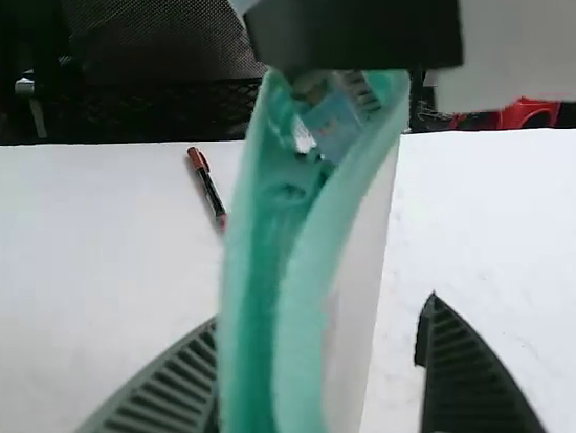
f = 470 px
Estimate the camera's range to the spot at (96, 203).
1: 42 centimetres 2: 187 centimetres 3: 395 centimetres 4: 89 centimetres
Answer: 1
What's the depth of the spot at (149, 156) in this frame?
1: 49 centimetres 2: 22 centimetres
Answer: 1
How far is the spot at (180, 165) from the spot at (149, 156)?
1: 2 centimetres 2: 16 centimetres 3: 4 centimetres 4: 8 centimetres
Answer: 3
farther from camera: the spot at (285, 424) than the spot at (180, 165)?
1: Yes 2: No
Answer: 2
